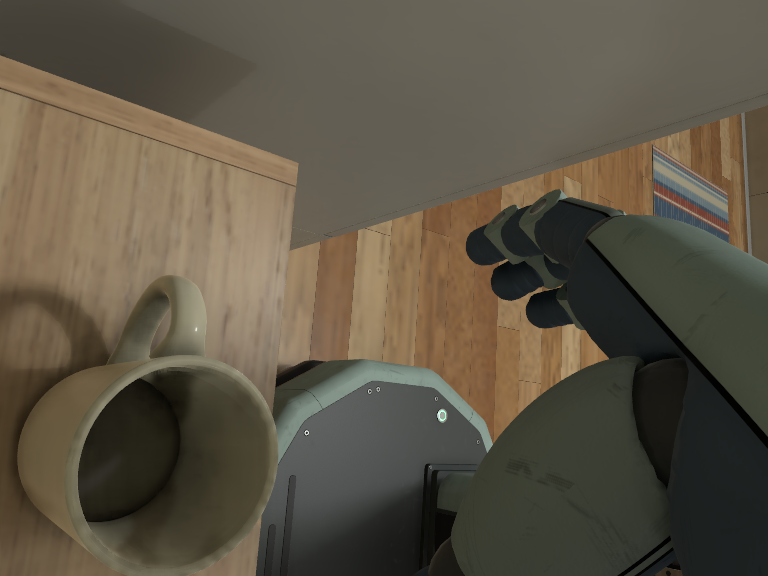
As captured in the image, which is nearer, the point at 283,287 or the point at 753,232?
the point at 283,287

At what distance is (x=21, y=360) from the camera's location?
0.942 feet

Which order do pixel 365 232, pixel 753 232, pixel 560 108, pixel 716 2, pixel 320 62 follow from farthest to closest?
pixel 753 232, pixel 365 232, pixel 560 108, pixel 320 62, pixel 716 2

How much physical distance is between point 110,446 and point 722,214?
245.9 cm

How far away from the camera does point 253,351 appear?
0.362 m

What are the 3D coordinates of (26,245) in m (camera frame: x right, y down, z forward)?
(-0.165, -0.020, 0.294)

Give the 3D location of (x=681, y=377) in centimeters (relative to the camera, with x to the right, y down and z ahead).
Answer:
(3.6, 1.1, 7.6)

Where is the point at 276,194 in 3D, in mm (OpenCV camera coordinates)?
(-65, -57, 384)

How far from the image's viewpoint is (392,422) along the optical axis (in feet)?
2.957

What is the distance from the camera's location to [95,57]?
1.425 feet

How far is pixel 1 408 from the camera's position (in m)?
0.280

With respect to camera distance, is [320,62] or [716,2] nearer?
[716,2]

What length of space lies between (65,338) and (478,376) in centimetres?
115.8

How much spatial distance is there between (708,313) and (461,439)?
3.081 ft

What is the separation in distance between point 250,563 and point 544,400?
309 mm

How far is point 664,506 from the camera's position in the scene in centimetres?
7.3

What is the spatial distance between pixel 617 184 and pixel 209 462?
1792mm

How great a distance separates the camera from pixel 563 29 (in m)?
0.369

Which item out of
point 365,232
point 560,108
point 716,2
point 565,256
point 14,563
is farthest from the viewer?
point 365,232

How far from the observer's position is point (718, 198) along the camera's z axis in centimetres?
231.1

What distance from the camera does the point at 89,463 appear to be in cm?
29.4

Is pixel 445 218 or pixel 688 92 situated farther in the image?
pixel 445 218

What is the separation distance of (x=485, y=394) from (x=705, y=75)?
105.8cm
